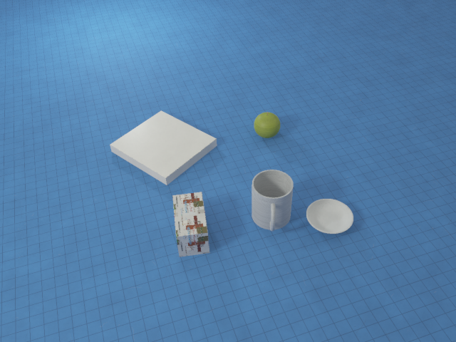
Identify whichever of the spot at pixel column 330, row 229 and the spot at pixel column 240, row 95 lies farther from the camera.
A: the spot at pixel column 240, row 95
B: the spot at pixel column 330, row 229
A: the spot at pixel column 240, row 95
What is the distance between the camera and the box at column 190, row 224?
A: 1.003 meters
B: 0.635 meters
A: 1.003 meters
Which is the more distant of the bowl at column 329, row 216 and the spot at pixel column 192, row 135?
A: the bowl at column 329, row 216
B: the spot at pixel column 192, row 135
B: the spot at pixel column 192, row 135
What is the distance between the camera and the mug at column 271, row 206?
A: 1.010 meters
B: 2.393 meters
C: 1.555 meters
A: 1.010 meters
